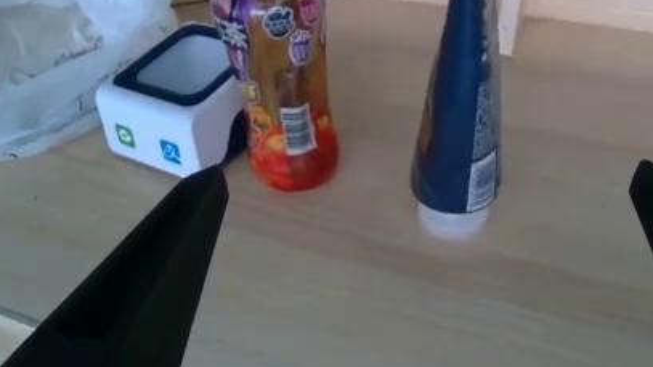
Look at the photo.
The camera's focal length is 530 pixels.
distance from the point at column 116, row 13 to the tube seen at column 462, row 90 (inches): 18.1
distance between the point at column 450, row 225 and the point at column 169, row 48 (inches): 10.4
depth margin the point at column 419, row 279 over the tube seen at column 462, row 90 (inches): 2.5
